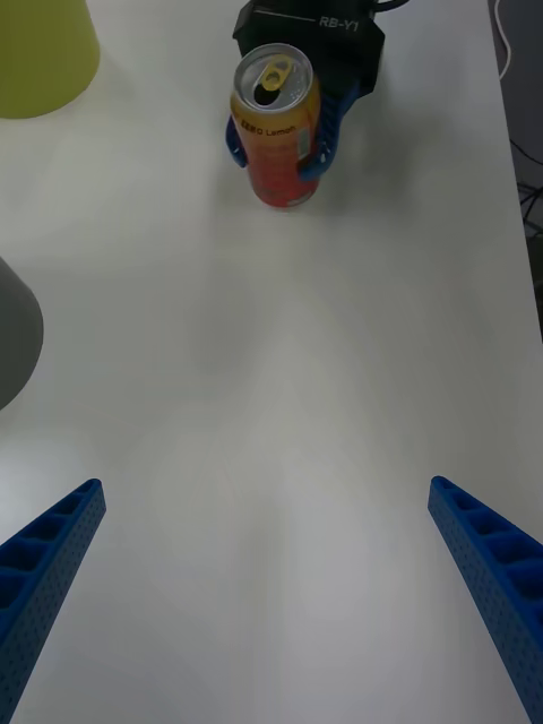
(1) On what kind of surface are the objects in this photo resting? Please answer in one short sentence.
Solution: The objects are resting on a smooth white surface that resembles a tabletop.
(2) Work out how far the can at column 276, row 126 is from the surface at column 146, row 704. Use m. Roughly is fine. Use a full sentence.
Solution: The can at column 276, row 126 and the surface at column 146, row 704 are 0.40 meters apart.
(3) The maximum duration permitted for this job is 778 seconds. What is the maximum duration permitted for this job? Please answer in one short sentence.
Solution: The maximum permitted duration is 778 seconds.
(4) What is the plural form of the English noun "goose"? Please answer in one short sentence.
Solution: The plural form of "goose" is "geese".
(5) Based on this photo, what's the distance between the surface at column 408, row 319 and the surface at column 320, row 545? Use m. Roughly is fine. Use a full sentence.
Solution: The distance of the surface at column 408, row 319 from the surface at column 320, row 545 is about 0.19 meters.
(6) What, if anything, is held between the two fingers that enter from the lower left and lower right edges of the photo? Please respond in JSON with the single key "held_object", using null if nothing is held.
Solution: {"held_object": null}
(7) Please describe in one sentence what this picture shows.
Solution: The picture shows a white surface with a yellow and red drink can held by a black gripper with blue fingers, a yellow-green container and a grey rounded object at the left, and two open blue fingers in the foreground.
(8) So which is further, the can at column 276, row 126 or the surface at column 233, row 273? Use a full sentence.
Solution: Of the can at column 276, row 126 and the surface at column 233, row 273, the more remote from the camera is the surface at column 233, row 273.
